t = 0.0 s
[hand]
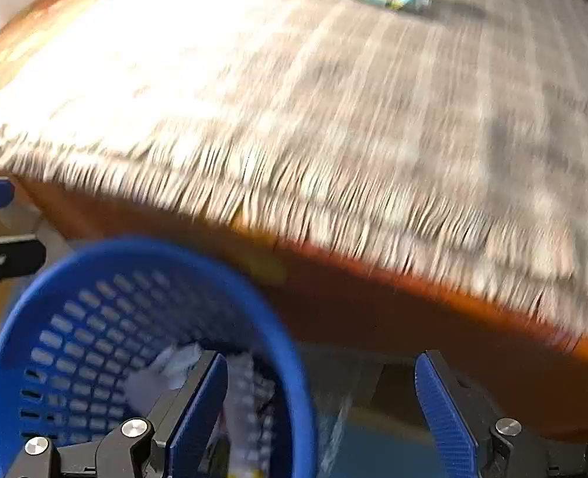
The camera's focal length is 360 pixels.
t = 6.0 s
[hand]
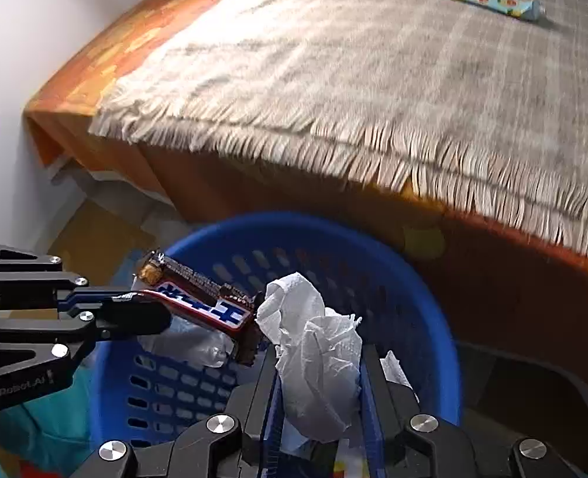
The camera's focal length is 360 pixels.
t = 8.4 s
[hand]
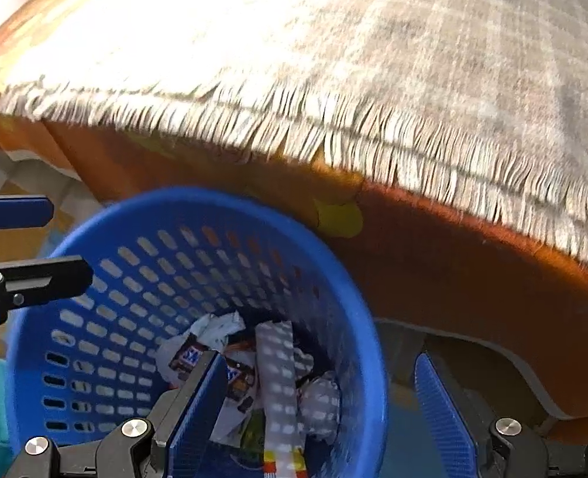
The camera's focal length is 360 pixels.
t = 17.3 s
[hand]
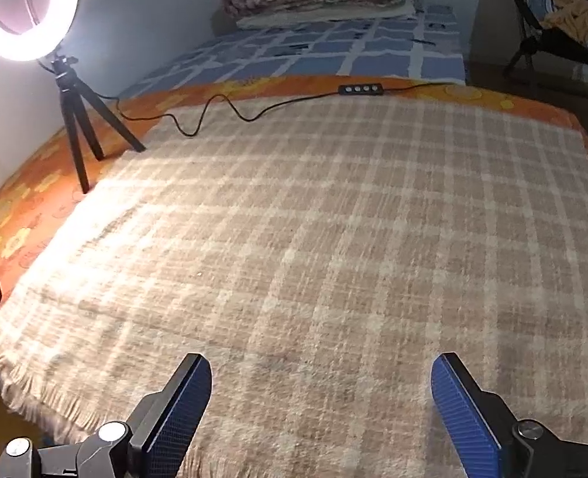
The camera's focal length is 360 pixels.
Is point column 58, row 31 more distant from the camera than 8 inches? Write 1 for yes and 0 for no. 1
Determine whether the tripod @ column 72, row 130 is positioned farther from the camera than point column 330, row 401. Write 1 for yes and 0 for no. 1
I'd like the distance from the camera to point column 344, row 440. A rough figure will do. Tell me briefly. It's about 7 inches away.
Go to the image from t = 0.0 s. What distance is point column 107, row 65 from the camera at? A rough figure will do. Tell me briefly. Close to 10 inches.
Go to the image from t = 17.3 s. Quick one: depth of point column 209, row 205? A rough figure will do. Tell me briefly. That's 14 inches.
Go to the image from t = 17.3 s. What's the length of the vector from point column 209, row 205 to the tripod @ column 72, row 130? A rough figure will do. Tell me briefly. Roughly 11 inches in a straight line.
